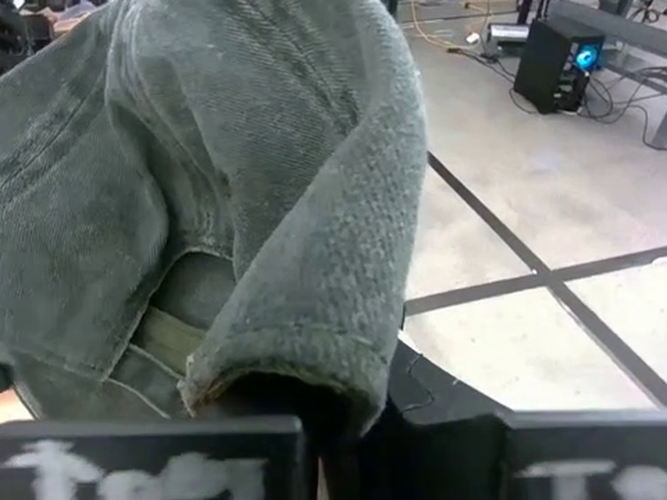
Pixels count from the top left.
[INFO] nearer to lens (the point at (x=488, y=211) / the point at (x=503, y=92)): point at (x=488, y=211)
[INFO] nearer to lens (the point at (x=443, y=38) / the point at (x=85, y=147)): point at (x=85, y=147)
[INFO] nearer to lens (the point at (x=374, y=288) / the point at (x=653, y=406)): point at (x=374, y=288)
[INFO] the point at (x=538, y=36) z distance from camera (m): 3.10
